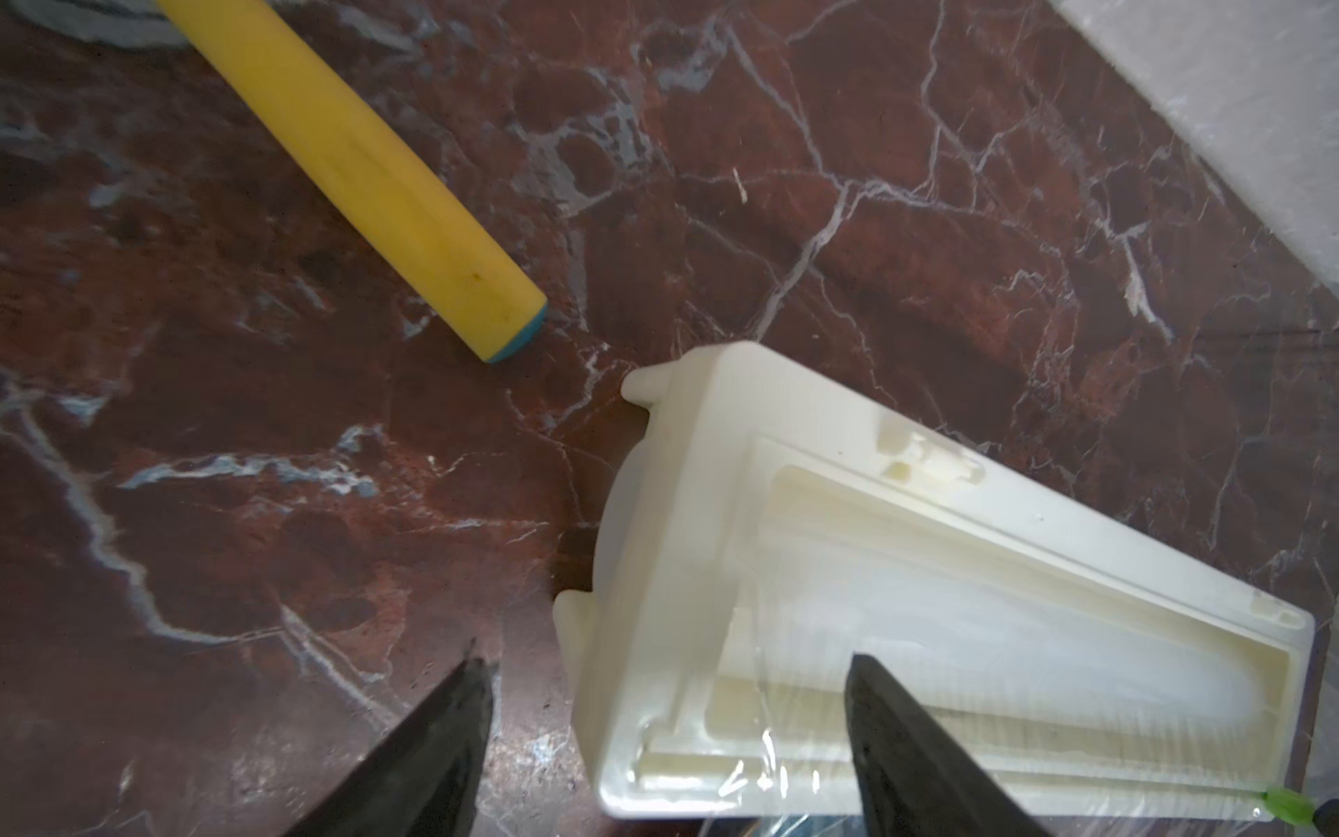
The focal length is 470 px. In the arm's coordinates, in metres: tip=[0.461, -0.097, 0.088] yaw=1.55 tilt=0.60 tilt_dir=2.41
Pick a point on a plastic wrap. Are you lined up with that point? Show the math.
Plastic wrap: pixel (722, 577)
Spot straight below the gripper: (667, 681)
Offset right in the image ≈ 0.011 m
Offset up in the image ≈ 0.019 m
Image right, in the arm's axes = (cos(yaw), sin(yaw)) = (cos(1.55), sin(1.55)) = (0.021, 1.000)
Image up, in the arm's axes = (-sin(yaw), cos(yaw)) = (-1.000, 0.021)
Move = offset right * image right + offset up * image up = 0.011 * (0.021, 1.000) + 0.019 * (-1.000, 0.021) = (-0.019, 0.011) m
New position = tip + move = (0.461, -0.097) + (-0.019, 0.011) = (0.442, -0.086) m
Length of the move = sqrt((-0.019)^2 + 0.011^2) = 0.022 m
Lined up (within 0.02 m)? 0.022 >= 0.02, so no
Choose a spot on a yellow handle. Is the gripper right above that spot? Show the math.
Yellow handle: pixel (374, 178)
Spot straight below the gripper: (667, 681)
Offset right in the image ≈ -0.056 m
Offset up in the image ≈ 0.103 m
Image right, in the arm's axes = (cos(yaw), sin(yaw)) = (cos(1.55), sin(1.55)) = (0.021, 1.000)
Image up, in the arm's axes = (-sin(yaw), cos(yaw)) = (-1.000, 0.021)
Move = offset right * image right + offset up * image up = -0.056 * (0.021, 1.000) + 0.103 * (-1.000, 0.021) = (-0.104, -0.054) m
New position = tip + move = (0.461, -0.097) + (-0.104, -0.054) = (0.357, -0.151) m
Length of the move = sqrt((-0.104)^2 + (-0.054)^2) = 0.117 m
Lined up (within 0.02 m)? 0.117 >= 0.02, so no
